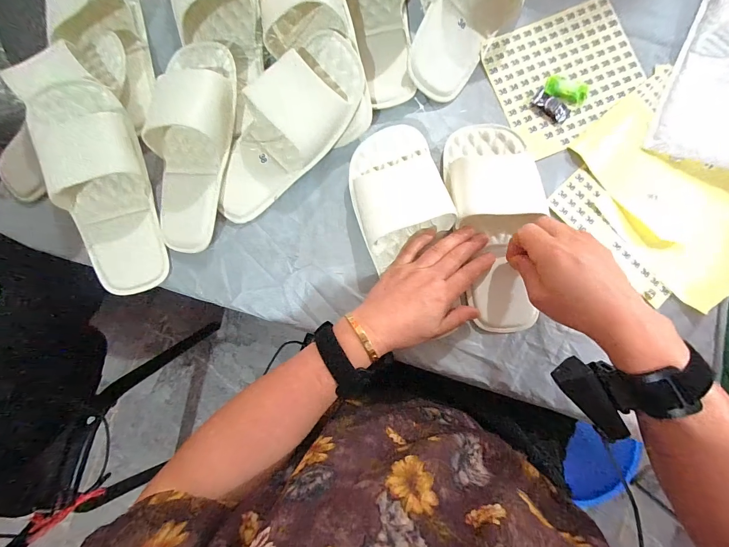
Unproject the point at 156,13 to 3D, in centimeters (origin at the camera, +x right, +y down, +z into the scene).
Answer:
(-26.9, -33.6, 41.9)

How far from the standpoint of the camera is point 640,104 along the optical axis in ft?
1.25

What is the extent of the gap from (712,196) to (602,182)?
12.1 centimetres

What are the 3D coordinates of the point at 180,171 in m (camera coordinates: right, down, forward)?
(-0.222, -0.124, 0.391)

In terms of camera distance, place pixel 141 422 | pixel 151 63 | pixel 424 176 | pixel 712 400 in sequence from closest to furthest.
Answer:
pixel 712 400 < pixel 424 176 < pixel 151 63 < pixel 141 422

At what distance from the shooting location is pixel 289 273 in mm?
385

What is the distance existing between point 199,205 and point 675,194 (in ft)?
1.79

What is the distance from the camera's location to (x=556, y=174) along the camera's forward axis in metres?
0.38

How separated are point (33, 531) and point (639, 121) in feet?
3.65

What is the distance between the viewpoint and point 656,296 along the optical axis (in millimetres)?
362

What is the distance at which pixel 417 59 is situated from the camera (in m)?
0.36

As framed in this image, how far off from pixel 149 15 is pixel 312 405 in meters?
0.52

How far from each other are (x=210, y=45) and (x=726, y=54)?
0.58m

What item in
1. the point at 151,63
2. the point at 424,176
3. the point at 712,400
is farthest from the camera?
the point at 151,63

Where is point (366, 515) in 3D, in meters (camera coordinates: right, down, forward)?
(0.001, 0.154, 0.206)

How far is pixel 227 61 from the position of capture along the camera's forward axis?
362 millimetres

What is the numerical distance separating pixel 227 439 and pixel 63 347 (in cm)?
48.0

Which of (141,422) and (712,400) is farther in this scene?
(141,422)

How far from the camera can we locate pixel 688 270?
1.184ft

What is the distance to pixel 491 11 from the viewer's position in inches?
14.95

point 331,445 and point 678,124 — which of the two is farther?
point 678,124

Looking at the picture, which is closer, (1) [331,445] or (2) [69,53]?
(1) [331,445]

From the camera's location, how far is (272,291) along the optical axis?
38.9 centimetres
